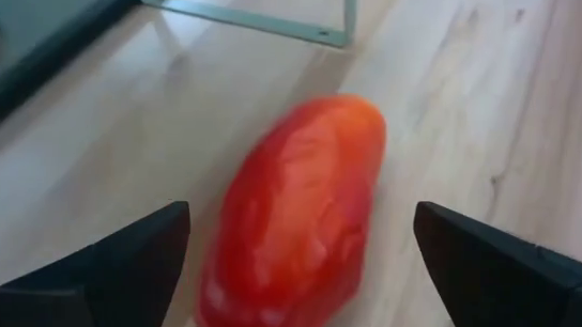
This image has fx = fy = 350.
### How much distance separates the camera from the point at 52,123?
A) 38.5 cm
B) 24.2 cm
B

### If you measured straight from the point at 353,1 to the point at 340,185 with a ruler, what would you get?
A) 24.1 cm
B) 14.1 cm
B

### When you look at this picture and think about how far things are from the camera, which would you say is nearer, the point at 353,1 or the point at 455,174?
A) the point at 353,1
B) the point at 455,174
B

### Say the depth of the point at 45,45.
A) 27.5 cm
B) 7.6 cm
C) 52.4 cm
D) 14.5 cm
A

